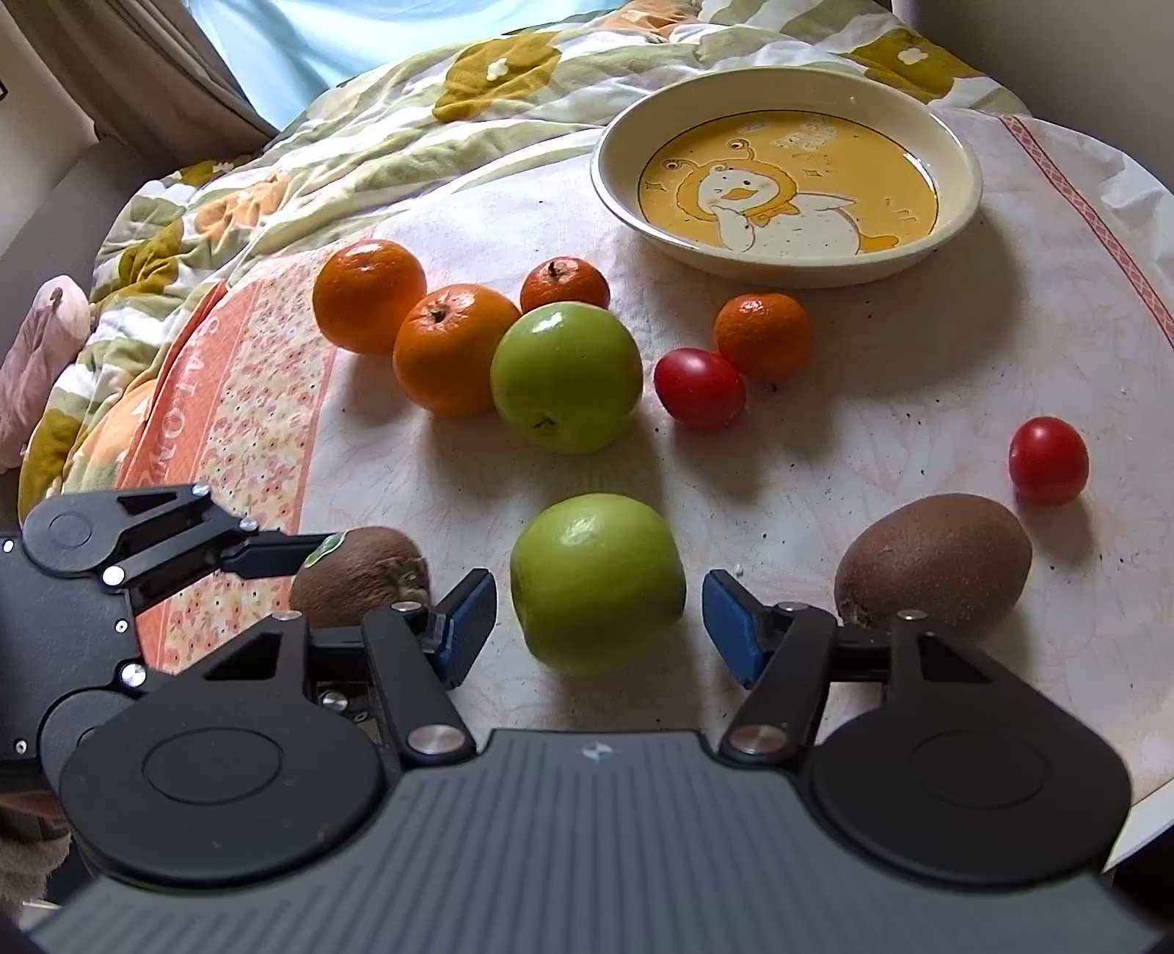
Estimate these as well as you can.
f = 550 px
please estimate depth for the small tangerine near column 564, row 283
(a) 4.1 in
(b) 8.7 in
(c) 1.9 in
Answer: (b)
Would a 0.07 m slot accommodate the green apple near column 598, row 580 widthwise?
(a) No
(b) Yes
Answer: (b)
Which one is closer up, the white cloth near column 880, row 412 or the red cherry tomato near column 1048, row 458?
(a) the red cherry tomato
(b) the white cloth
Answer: (a)
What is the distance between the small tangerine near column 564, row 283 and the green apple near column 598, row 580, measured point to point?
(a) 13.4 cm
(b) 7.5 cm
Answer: (a)
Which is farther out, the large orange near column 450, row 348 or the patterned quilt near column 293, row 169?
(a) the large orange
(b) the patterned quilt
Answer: (b)
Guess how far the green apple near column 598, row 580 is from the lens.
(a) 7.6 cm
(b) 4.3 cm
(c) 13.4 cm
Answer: (c)
